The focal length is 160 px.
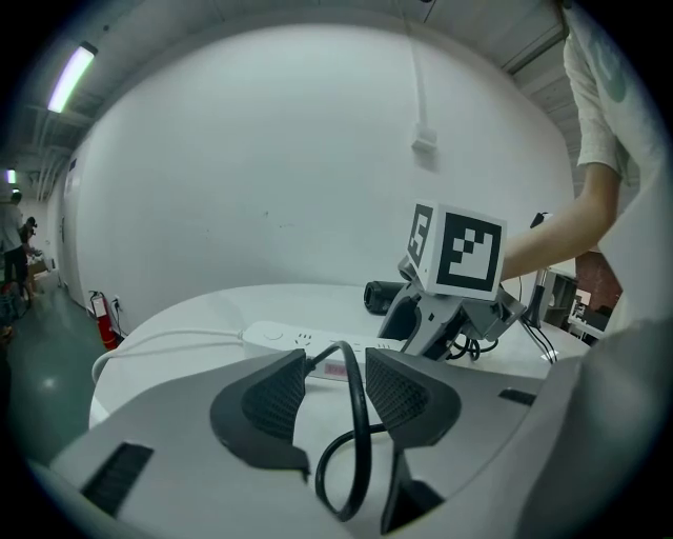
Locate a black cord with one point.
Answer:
[358,421]

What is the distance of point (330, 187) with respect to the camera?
0.494 m

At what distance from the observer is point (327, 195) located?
1.634 feet

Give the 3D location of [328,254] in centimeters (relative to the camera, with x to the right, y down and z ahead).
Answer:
(-2.9, -5.6, 53.4)

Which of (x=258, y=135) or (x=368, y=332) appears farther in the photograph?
(x=258, y=135)

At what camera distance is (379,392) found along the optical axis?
0.094 meters

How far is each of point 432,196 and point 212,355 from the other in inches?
28.85

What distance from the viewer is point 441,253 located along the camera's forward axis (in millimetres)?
103

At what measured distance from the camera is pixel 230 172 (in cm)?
46.2

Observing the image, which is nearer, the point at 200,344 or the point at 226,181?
the point at 200,344

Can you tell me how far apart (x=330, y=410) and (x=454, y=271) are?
16.4 cm

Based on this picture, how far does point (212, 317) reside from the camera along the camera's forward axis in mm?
233

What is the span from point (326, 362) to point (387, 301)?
219 millimetres

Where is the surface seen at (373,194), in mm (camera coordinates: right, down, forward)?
(125, -261, 503)

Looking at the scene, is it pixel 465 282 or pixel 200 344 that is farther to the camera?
pixel 200 344

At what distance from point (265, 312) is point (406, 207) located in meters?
0.541

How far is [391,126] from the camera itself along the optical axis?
1.481 feet

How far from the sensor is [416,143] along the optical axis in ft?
1.464
